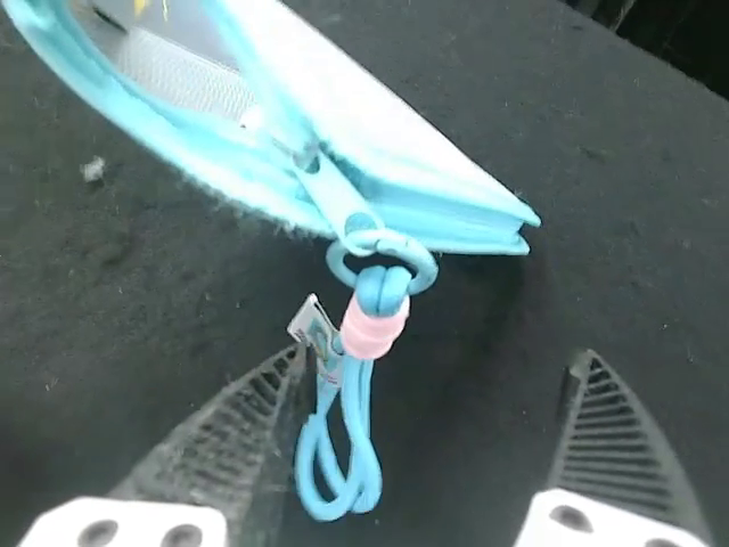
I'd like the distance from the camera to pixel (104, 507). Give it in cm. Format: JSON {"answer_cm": 7.5}
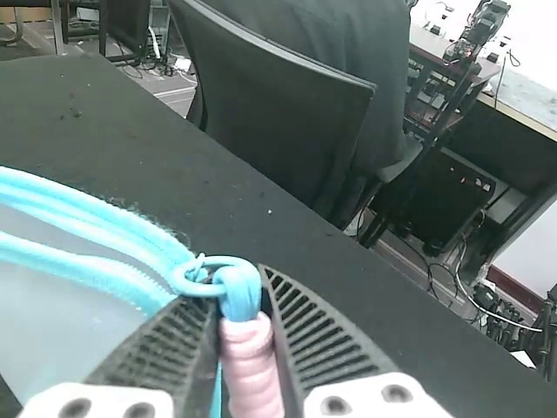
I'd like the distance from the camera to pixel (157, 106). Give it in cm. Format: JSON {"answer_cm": 59.4}
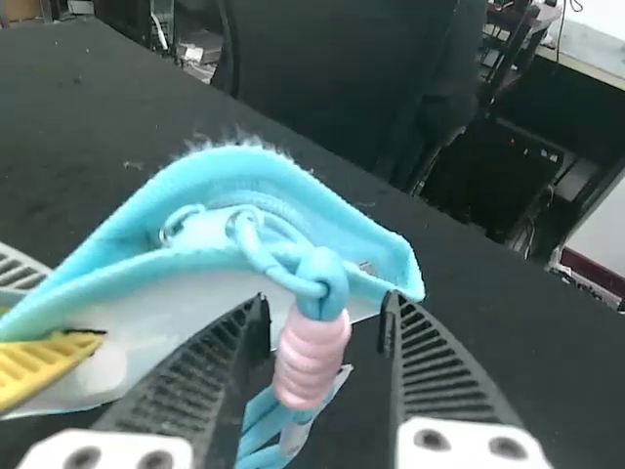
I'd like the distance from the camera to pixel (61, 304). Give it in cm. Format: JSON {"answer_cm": 13.3}
